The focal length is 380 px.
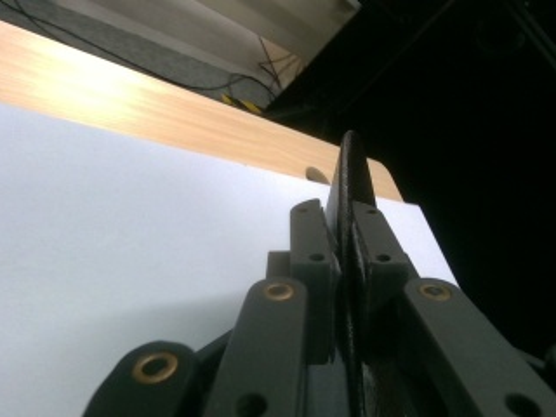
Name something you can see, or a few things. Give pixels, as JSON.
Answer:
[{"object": "plate", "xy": [351, 186]}]

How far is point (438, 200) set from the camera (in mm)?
1328

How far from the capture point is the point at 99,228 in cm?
23.7

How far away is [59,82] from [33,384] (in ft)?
0.745

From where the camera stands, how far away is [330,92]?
153.0 cm

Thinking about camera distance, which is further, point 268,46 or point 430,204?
point 268,46

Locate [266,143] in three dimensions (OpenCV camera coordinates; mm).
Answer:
(-13, -80, 465)

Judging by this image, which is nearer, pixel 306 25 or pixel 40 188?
pixel 40 188

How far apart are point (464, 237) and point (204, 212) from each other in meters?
1.177

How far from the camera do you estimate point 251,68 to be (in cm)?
198.2

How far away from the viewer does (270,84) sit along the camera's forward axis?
6.874 feet

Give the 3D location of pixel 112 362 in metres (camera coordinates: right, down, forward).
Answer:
(-0.088, 0.082, 0.203)

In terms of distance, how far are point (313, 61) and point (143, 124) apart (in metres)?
1.224

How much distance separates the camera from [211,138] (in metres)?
0.395

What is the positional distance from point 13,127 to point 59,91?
7.9cm

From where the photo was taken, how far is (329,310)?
7.8 centimetres

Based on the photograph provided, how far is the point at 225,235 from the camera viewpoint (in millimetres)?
305

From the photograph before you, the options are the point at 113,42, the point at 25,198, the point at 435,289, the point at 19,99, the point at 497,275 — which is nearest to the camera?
the point at 435,289
